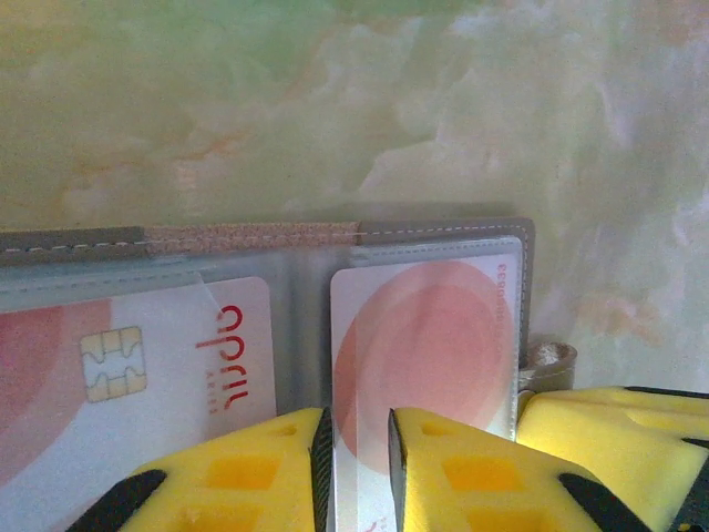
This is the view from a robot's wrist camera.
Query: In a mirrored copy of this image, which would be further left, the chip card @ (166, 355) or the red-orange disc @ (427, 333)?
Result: the red-orange disc
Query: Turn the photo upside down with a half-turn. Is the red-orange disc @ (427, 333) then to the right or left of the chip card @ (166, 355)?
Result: left
